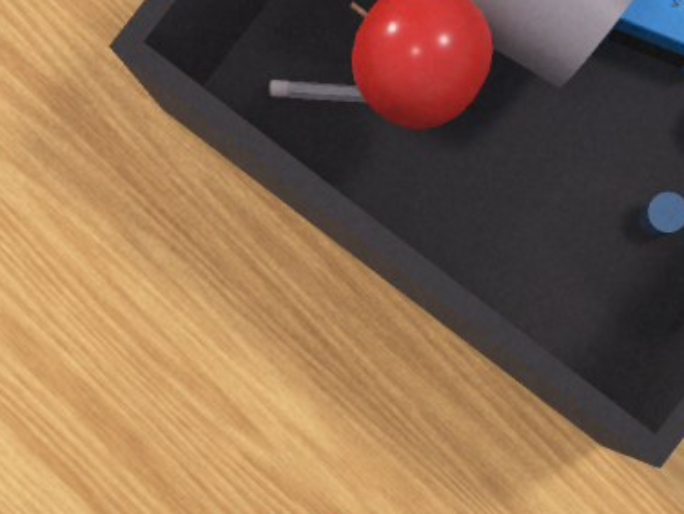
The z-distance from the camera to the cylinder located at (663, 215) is 56.7 cm.
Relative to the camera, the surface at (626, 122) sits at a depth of 59.3 cm.
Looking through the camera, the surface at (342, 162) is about 59.5 cm away.
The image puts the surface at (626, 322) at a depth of 58.3 cm.
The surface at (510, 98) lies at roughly 59.6 cm from the camera.
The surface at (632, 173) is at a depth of 59.0 cm.
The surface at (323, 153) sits 59.6 cm from the camera.
